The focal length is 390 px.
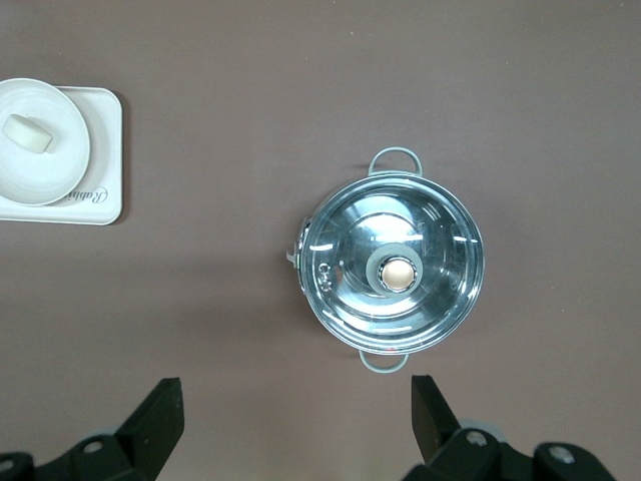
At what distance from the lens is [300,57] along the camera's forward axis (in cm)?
61.4

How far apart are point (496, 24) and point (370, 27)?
0.198m

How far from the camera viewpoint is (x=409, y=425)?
2.202 feet

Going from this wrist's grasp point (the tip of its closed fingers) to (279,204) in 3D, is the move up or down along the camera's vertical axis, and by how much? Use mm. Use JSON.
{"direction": "up", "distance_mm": 121}

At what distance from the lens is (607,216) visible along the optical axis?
628 mm

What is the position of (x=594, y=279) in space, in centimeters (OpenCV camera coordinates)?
(45.2, 6.2, 63.9)

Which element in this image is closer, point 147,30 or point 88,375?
point 147,30

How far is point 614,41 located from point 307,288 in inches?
24.02

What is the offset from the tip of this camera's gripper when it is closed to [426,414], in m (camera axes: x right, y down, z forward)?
(0.044, -0.004, -0.038)

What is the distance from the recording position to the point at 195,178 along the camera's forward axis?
0.637 metres

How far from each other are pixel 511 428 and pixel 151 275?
0.673m

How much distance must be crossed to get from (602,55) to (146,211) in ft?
2.536

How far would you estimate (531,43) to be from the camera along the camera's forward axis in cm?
60.4

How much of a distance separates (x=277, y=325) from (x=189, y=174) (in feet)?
0.952

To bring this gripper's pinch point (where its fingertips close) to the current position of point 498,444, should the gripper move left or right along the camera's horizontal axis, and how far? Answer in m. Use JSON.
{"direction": "right", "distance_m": 0.058}

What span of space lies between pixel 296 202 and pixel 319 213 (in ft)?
0.369

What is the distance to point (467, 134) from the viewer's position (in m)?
0.620

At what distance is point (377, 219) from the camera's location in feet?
1.997

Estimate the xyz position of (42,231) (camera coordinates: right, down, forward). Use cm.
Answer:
(-47.5, -1.7, 65.0)

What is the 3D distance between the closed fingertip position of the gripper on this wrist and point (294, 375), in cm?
53.2

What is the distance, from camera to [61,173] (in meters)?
0.635

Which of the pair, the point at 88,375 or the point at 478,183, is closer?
the point at 478,183

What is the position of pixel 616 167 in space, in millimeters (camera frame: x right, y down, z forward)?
(474, -120, 620)

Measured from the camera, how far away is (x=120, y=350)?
0.668 m

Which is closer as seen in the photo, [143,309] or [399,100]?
[399,100]
